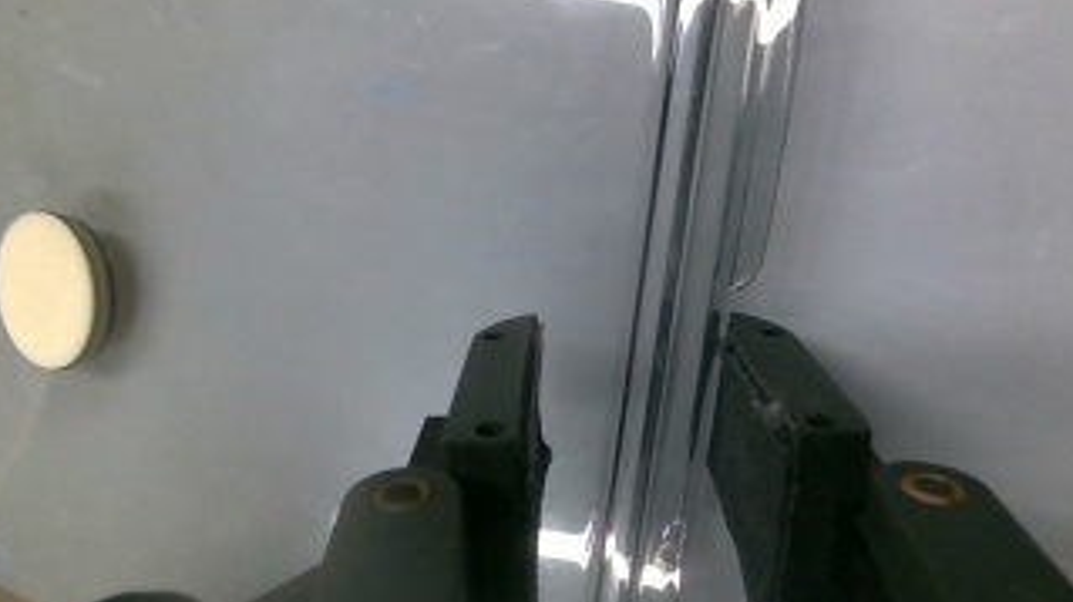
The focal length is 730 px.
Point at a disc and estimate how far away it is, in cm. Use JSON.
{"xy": [52, 290], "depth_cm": 16.6}
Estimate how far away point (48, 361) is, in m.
0.167
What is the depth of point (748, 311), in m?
0.093
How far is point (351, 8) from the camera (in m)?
0.135
